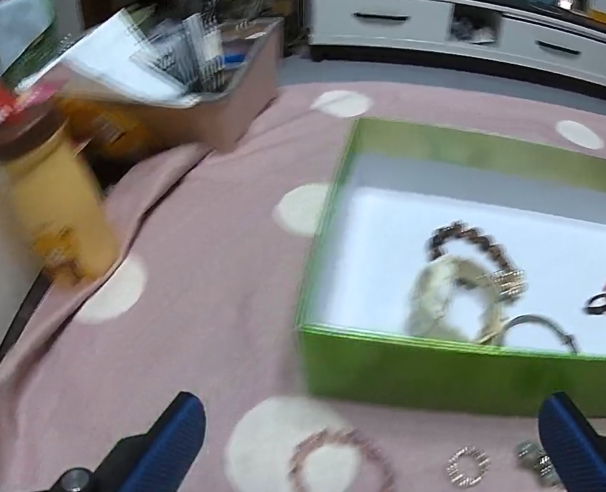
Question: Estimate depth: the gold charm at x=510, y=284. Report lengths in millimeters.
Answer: roughly 265 mm

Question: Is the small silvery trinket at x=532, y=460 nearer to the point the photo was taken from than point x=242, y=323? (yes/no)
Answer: yes

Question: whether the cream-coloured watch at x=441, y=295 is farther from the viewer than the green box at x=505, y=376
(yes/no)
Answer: yes

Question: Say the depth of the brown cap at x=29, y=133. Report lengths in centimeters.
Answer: roughly 22.3 cm

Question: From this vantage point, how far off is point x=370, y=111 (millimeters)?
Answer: roughly 480 mm

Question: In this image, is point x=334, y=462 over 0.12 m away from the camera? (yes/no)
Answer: yes

